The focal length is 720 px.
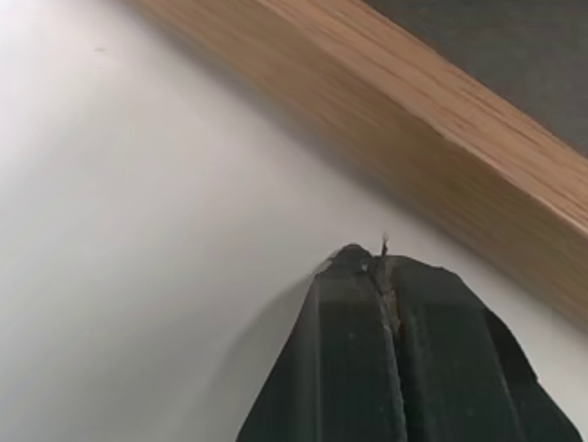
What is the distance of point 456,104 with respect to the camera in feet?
0.309

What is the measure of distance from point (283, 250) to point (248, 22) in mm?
33

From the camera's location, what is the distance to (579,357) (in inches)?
4.24

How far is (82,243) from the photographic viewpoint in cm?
10.3

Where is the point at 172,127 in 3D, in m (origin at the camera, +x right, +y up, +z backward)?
(-0.019, 0.014, -0.112)

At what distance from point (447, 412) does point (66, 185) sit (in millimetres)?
67

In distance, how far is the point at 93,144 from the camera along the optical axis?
0.356ft

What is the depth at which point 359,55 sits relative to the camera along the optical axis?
0.094m

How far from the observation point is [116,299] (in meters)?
0.100

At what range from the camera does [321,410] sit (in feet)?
0.205

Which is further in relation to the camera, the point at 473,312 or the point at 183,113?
the point at 183,113

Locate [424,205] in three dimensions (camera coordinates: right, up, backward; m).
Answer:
(0.019, 0.002, -0.105)

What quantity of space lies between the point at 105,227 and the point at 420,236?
47mm

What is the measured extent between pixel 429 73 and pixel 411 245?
27 mm

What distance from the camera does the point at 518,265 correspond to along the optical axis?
104 millimetres

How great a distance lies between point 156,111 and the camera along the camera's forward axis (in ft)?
0.368

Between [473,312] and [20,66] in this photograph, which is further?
[20,66]

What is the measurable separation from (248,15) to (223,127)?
0.021 metres

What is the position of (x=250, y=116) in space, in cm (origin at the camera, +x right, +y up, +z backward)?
(-0.7, 1.6, -11.4)

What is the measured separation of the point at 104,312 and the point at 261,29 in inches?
1.75
